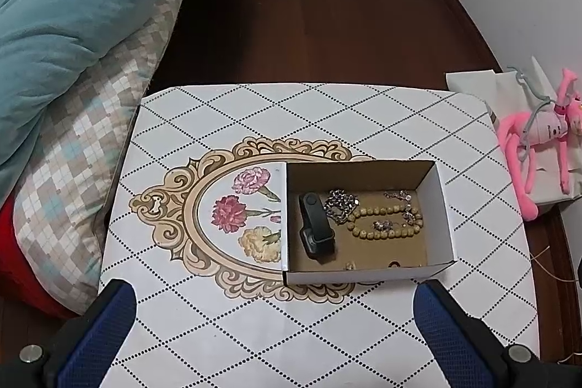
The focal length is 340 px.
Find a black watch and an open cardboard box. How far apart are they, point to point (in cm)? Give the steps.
Black watch: pixel (317, 230), depth ≈ 35.0 cm
Open cardboard box: pixel (426, 243), depth ≈ 37.9 cm
Difference across the image ≈ 14.3 cm
Depth difference = 37.9 − 35.0 = 2.9 cm
Distance = √(difference across the image² + depth difference²) = √(14.3² + 2.9²) = 14.6 cm
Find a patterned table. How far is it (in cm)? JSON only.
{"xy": [247, 386], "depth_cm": 32.1}
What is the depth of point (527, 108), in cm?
77.6
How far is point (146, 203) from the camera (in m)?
0.426
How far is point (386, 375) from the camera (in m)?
0.318
